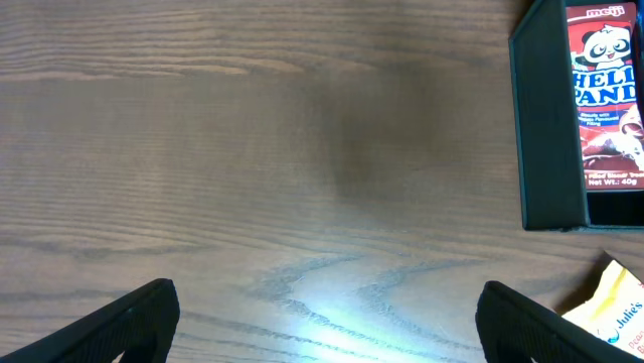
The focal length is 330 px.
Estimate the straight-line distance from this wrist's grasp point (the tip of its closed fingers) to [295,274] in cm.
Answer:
21.5

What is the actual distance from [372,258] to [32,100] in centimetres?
42.4

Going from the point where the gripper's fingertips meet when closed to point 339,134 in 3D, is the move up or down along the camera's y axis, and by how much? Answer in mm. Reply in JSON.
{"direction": "up", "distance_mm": 80}

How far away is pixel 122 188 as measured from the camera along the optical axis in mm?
342

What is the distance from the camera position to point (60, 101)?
370mm

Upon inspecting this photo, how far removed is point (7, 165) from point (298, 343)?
1.248 ft

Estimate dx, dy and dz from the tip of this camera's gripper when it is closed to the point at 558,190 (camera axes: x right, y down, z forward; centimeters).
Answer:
(16.9, -2.8, 13.6)

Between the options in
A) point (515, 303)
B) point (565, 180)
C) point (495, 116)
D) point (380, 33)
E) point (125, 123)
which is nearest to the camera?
point (515, 303)

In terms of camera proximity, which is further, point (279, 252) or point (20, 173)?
point (20, 173)

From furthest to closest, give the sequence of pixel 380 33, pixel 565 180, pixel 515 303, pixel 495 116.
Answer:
pixel 380 33, pixel 495 116, pixel 565 180, pixel 515 303

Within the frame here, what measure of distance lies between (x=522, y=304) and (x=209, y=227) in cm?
29.3

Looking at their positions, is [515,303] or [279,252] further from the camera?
[279,252]

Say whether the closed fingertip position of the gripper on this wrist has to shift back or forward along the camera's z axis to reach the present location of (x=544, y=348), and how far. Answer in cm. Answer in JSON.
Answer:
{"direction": "back", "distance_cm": 3.0}

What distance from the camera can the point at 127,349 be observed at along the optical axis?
75 millimetres

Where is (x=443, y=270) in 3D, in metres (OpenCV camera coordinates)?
(0.104, 0.077, 0.285)

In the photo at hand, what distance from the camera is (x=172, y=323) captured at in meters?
0.095

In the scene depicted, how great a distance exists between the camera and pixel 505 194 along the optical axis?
287mm

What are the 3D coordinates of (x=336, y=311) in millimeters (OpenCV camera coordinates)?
(11, 115, 292)

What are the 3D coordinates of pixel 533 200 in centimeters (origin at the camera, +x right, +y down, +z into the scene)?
(17.3, 1.5, 26.8)

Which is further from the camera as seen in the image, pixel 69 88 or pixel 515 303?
pixel 69 88

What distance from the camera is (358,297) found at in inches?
11.45

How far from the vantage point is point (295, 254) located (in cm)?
30.5

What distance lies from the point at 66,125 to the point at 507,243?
0.471m

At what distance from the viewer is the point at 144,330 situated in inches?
3.19

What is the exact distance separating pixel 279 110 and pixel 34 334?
1.106 feet

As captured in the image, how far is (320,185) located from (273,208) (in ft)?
0.166

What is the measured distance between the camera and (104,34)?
376 millimetres
